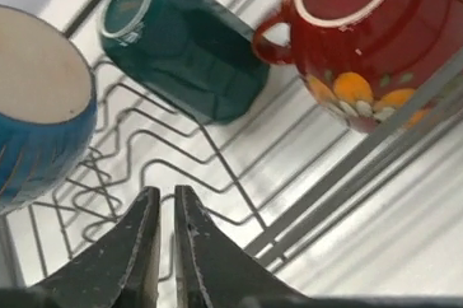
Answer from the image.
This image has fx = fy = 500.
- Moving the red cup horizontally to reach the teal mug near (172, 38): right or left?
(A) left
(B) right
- (A)
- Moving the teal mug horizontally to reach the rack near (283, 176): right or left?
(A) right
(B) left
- (A)
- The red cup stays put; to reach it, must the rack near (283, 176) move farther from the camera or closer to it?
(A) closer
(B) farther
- (A)
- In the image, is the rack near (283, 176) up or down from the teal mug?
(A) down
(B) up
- (A)
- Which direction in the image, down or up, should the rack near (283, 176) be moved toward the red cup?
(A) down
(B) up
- (B)
